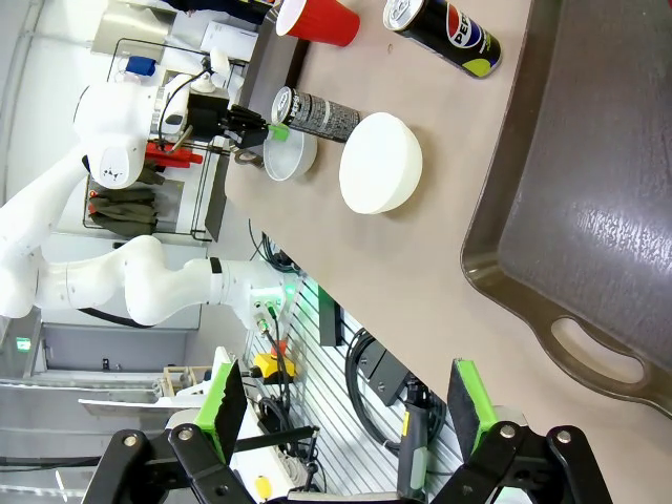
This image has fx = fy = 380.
Input: What depth does the camera see point (x=575, y=444) at? Roughly is fine.
Output: ~8 centimetres.
Input: What distance separates point (x=260, y=62) from point (x=291, y=148)? Roughly is fine.
Output: ~38 centimetres.
Input: What's the range from the camera to point (x=550, y=203)? Roughly is fine.
Output: ~28 centimetres.
Input: What's the camera-distance offset of point (x=192, y=56) beyond point (x=291, y=148)? Roughly is fine.
Output: ~310 centimetres.
Input: How far back from the lens is point (x=620, y=408)? Roughly is fine.
Output: ~21 centimetres.
Input: Range to point (x=165, y=217)? Roughly is fine.
Output: ~423 centimetres.
Input: Find the depth of point (x=260, y=62). Roughly is fine.
Output: ~84 centimetres.
Input: Say how far point (x=550, y=203) is from point (x=620, y=408). Roughly is fine.
Output: ~17 centimetres.
